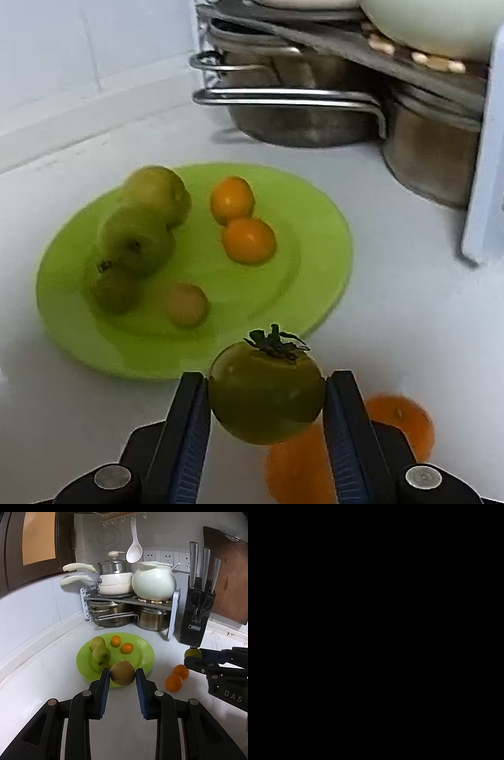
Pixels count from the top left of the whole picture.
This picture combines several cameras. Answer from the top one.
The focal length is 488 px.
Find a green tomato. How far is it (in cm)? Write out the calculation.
Pixel: (268, 391)
Endpoints: (218, 420), (312, 358)
Apparent size = √((312 - 218)² + (420 - 358)²) = 113 px
Actual size ≈ 2.7 cm
Distance = focal length · actual size / apparent size = 488 · 2.7 / 113 = 11.7 cm
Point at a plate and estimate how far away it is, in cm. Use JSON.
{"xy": [307, 217], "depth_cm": 35.6}
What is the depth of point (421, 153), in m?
0.365
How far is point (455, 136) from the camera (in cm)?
33.5
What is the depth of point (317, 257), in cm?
32.2
